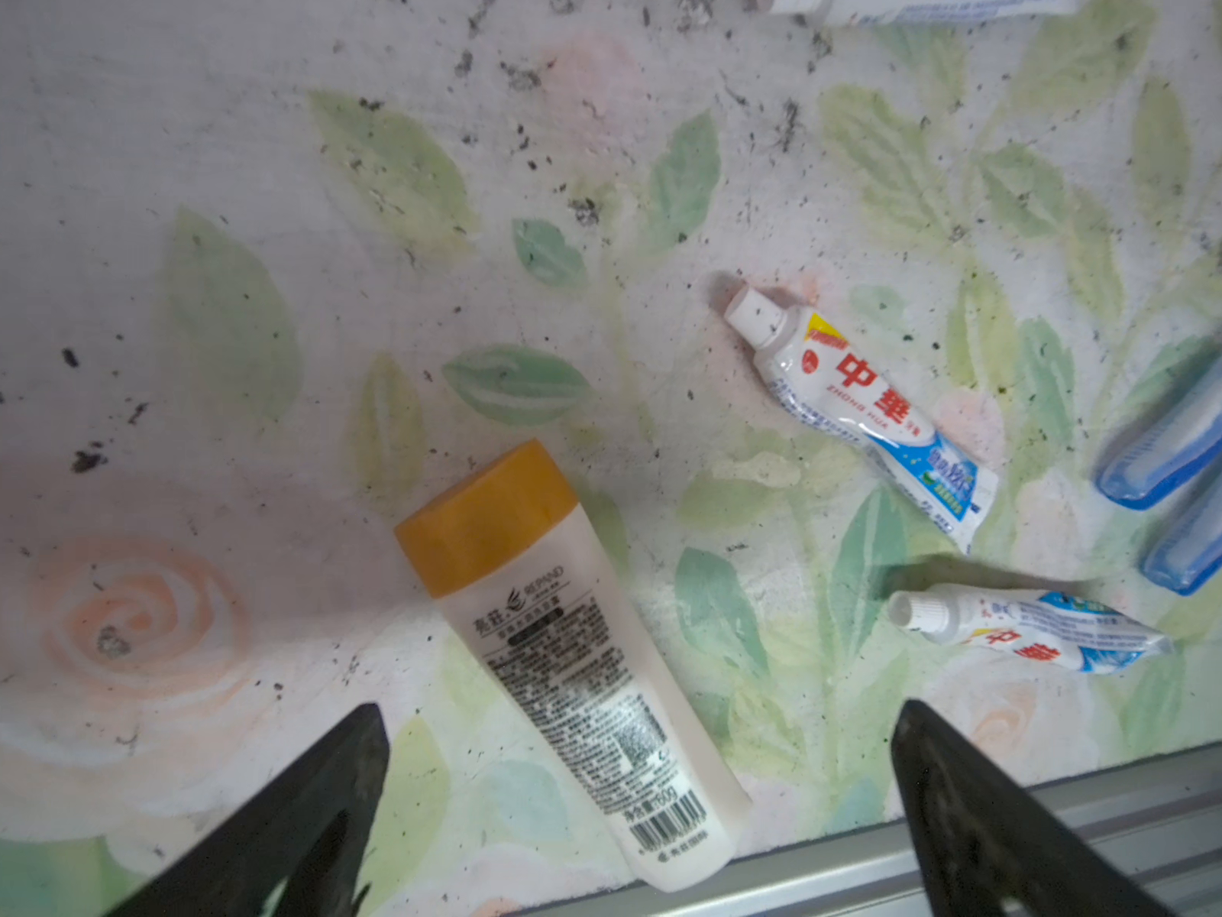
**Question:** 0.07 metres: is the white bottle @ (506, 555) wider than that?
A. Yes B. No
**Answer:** B.

